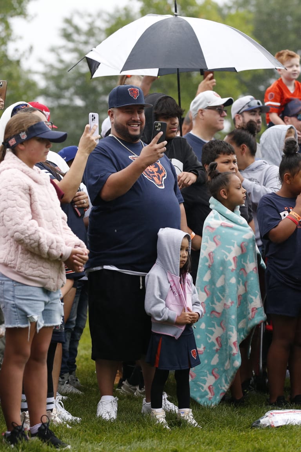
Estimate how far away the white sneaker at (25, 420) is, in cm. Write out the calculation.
Edges: (24, 411), (26, 430)
Physical span parallel to the image plane: about 13.3 cm
Span in the image = sqrt((26 - 24)^2 + (430 - 411)^2) = 19 px
Focal length: about 1300 px
Depth = focal length * physical span / span in the image = 1300 * 13.3 / 19 = 910.0 cm
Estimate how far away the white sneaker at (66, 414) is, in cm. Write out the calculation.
Edges: (54, 399), (79, 422)
Physical span parallel to the image plane: about 25.0 cm
Span in the image = sqrt((79 - 54)^2 + (422 - 399)^2) = 34 px
Depth = focal length * physical span / span in the image = 1300 * 25.0 / 34 = 955.9 cm
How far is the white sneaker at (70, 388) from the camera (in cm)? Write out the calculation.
Edges: (57, 391), (82, 392)
Physical span parallel to the image plane: about 23.8 cm
Span in the image = sqrt((82 - 57)^2 + (392 - 391)^2) = 25 px
Depth = focal length * physical span / span in the image = 1300 * 23.8 / 25 = 1237.6 cm
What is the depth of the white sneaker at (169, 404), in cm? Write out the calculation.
Edges: (162, 395), (177, 413)
Physical span parallel to the image plane: about 18.4 cm
Span in the image = sqrt((177 - 162)^2 + (413 - 395)^2) = 23 px
Depth = focal length * physical span / span in the image = 1300 * 18.4 / 23 = 1040.0 cm
